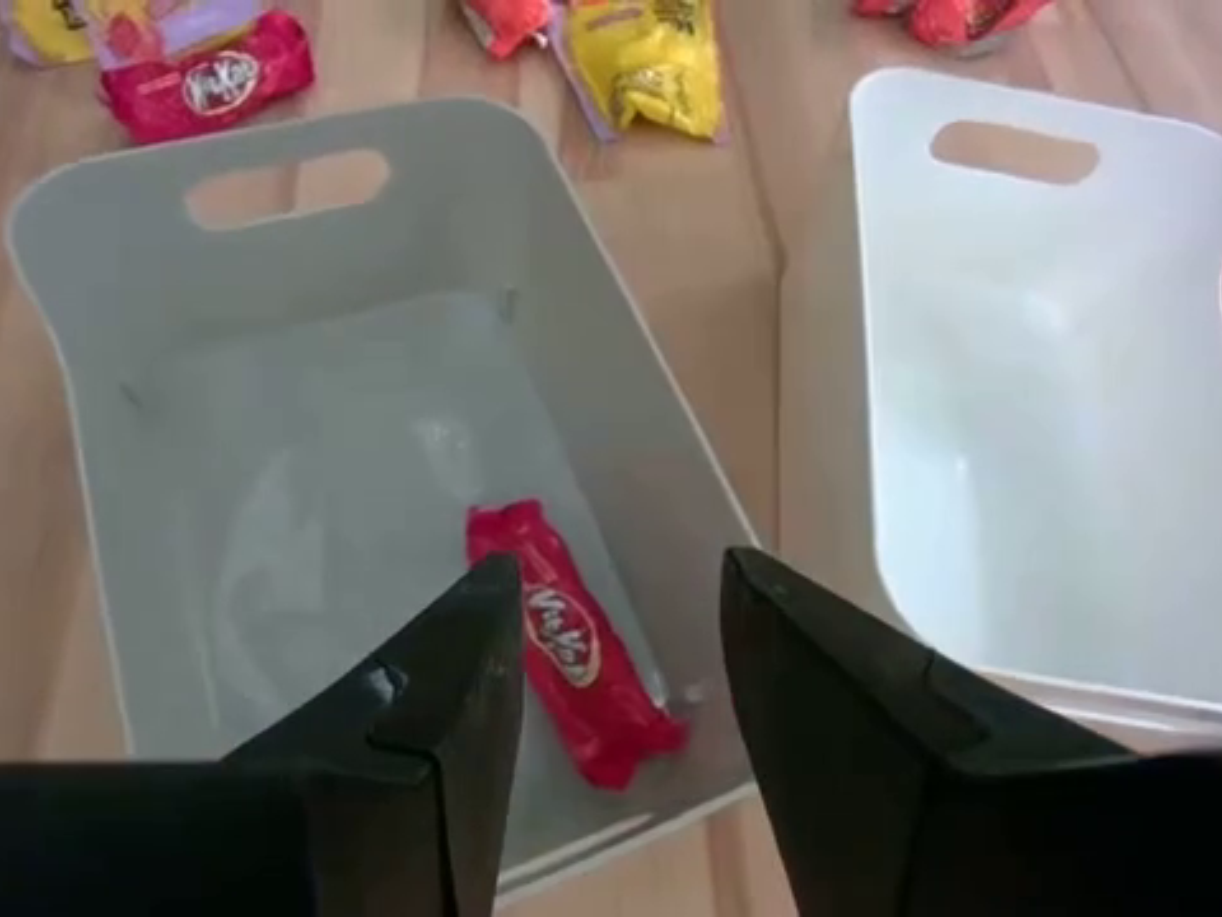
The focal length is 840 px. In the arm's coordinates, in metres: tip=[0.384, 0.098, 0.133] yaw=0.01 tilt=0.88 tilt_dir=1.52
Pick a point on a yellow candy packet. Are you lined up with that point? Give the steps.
Yellow candy packet: pixel (637, 54)
Where the gripper would land if lowered straight down: (572, 759)
Error right in the picture: about 0.029 m
Error up in the picture: about 0.282 m
Picture right, in the arm's axes = (cos(yaw), sin(yaw)) = (cos(0.01), sin(0.01)) = (1.000, 0.010)
Picture up, in the arm's axes = (-sin(yaw), cos(yaw)) = (-0.010, 1.000)
Move = error right * picture right + error up * picture up = 0.029 * (1.000, 0.010) + 0.282 * (-0.010, 1.000) = (0.026, 0.282) m
Goal = tip + move = (0.384, 0.098) + (0.026, 0.282) = (0.410, 0.380) m
Length of the move = sqrt(0.026^2 + 0.282^2) = 0.283 m
Lined up (within 0.02 m)? 0.283 >= 0.02, so no
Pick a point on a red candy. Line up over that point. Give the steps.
Red candy: pixel (614, 727)
Where the gripper would land if lowered straight down: (572, 759)
Error right in the picture: about 0.011 m
Error up in the picture: about 0.008 m
Picture right, in the arm's axes = (cos(yaw), sin(yaw)) = (cos(0.01), sin(0.01)) = (1.000, 0.010)
Picture up, in the arm's axes = (-sin(yaw), cos(yaw)) = (-0.010, 1.000)
Move = error right * picture right + error up * picture up = 0.011 * (1.000, 0.010) + 0.008 * (-0.010, 1.000) = (0.011, 0.008) m
Goal = tip + move = (0.384, 0.098) + (0.011, 0.008) = (0.395, 0.106) m
Length of the move = sqrt(0.011^2 + 0.008^2) = 0.014 m
Lined up already (within 0.02 m)? 0.014 < 0.02, so yes
